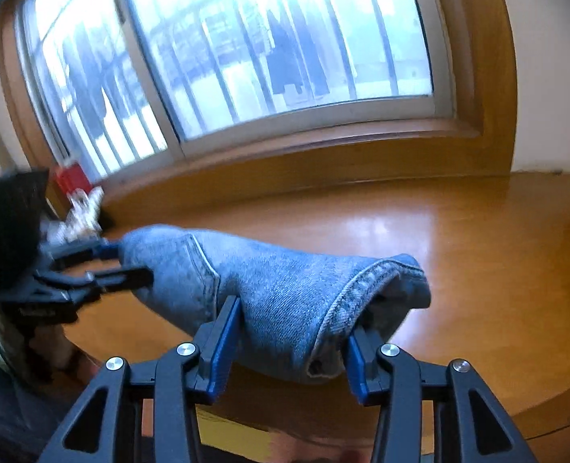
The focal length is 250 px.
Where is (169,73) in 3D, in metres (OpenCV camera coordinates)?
(-0.299, -0.412, 0.499)

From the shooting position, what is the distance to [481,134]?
0.316 m

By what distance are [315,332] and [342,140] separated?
0.400 metres

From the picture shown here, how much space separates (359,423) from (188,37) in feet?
2.496

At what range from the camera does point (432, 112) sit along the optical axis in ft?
1.328

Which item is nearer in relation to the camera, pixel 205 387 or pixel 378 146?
pixel 205 387

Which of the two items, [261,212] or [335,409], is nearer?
[335,409]

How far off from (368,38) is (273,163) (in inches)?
13.48

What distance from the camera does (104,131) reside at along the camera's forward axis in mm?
645

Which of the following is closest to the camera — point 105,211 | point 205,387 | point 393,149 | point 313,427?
point 205,387

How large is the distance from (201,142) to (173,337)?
47.3 cm

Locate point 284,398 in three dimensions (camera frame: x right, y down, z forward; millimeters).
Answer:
(0, 165, 205)

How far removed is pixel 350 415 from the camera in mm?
174

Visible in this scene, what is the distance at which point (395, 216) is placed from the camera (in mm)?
356

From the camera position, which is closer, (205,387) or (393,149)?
(205,387)

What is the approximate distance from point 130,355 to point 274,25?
666 mm

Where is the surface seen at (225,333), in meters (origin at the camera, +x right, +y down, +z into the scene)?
(-0.024, 0.040, 0.091)

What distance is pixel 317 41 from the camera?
0.406m

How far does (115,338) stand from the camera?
0.309 metres

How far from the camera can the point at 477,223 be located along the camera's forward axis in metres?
0.288

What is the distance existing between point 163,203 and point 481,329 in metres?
0.655

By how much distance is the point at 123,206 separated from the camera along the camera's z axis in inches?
23.40

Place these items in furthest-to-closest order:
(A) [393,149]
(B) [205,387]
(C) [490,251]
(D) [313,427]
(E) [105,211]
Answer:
(E) [105,211] > (A) [393,149] > (C) [490,251] > (D) [313,427] > (B) [205,387]
